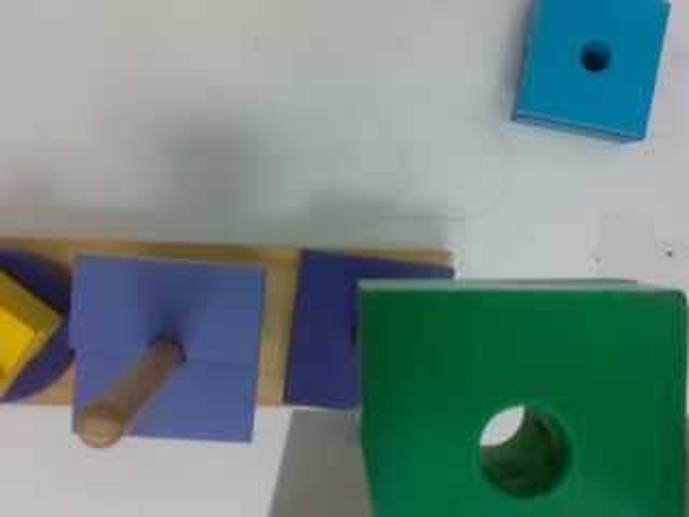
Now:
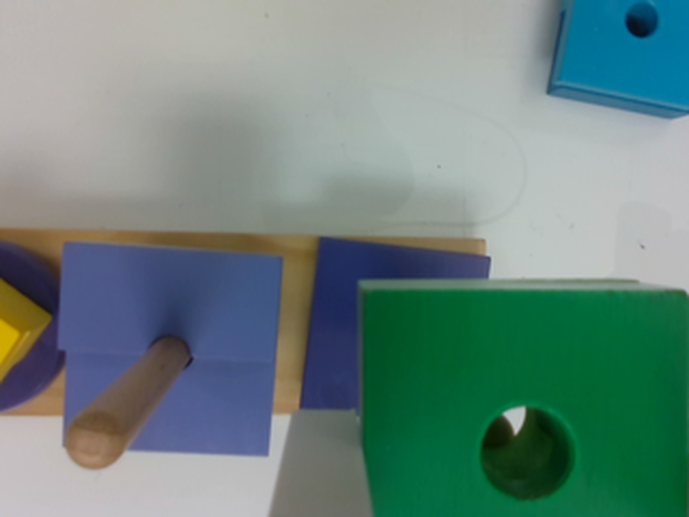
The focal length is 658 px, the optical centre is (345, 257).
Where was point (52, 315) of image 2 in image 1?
[64, 317]
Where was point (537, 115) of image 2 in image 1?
[502, 139]
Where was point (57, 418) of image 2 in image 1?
[66, 408]
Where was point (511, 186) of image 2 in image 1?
[478, 203]
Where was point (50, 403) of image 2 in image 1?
[61, 394]
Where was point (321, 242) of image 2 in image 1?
[303, 254]
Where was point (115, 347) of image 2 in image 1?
[118, 347]
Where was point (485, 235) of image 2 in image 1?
[453, 249]
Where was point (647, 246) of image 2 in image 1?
[601, 259]
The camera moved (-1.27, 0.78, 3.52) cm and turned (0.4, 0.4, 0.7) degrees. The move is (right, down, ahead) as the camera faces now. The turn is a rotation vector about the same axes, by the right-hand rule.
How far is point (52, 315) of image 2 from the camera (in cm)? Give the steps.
In image 1: (64, 317)
Lens distortion: small
With the camera's turn undone = (64, 317) rotated by (-0.4, -0.4, -0.7) degrees = (59, 325)
Parallax in y = 325 - 315 = 10 px
Pixels from centre = 325 - 257 = 68 px
Depth = (focal length · move down - pixels from centre · move ahead) / parallax = (658 · 0.78 - 68 · 3.52) / 10 = (513.24 - 239.36) / 10 = 273.88 / 10 = 27.4 cm
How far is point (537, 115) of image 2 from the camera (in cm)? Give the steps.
In image 1: (502, 139)
Lens distortion: small
With the camera's turn undone = (502, 139) rotated by (-0.4, -0.4, -0.7) degrees = (496, 142)
Parallax in x = 496 - 537 = -41 px
Pixels from centre = 496 - 345 = 151 px
Depth = (focal length · move right - pixels from centre · move ahead) / parallax = (658 · (-1.27) - 151 · 3.52) / (-41) = (-835.66 - 531.52) / (-41) = -1367.18 / (-41) = 33.3 cm
